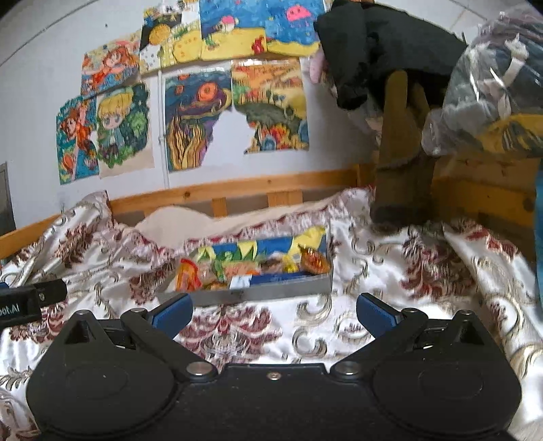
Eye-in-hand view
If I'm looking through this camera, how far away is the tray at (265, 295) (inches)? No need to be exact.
approx. 17 inches

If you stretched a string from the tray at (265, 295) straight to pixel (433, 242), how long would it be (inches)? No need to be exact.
approx. 13 inches

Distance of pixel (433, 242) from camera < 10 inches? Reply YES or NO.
NO

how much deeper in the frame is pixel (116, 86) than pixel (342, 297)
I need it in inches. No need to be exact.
approx. 13 inches

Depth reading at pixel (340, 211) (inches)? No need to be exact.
approx. 27 inches

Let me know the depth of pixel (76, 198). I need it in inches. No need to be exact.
approx. 32 inches

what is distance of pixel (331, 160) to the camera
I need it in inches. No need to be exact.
approx. 34 inches

